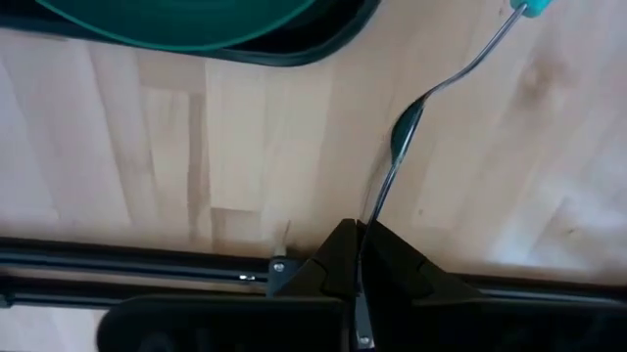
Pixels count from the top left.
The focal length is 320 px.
How far is pixel 27,244 away from pixel 199,109 in cm? A rough figure will do. Leave out the unit.
23

How far is pixel 591,64 away from pixel 157,116 in cm? A rough figure will do. Leave out the unit.
35

How far is pixel 17,306 away from pixel 602,121 in cm? A rough figure will do. Leave out the unit.
61

Looking at this photo, would you say pixel 217,132 is nearer to the camera than pixel 17,306?
Yes

Of the two, pixel 27,244 and pixel 591,64, which one is farther back?
pixel 27,244

Find the distance between pixel 199,109 and the camera. I need it in cm. A rough figure will do. Leave out the unit.
26

Give me the depth of pixel 602,121. I need it in cm. A rough figure will do. Leave out the unit.
27

What's the range from the camera to pixel 157,116 in cm? A rough figure will do. Leave out the unit.
26

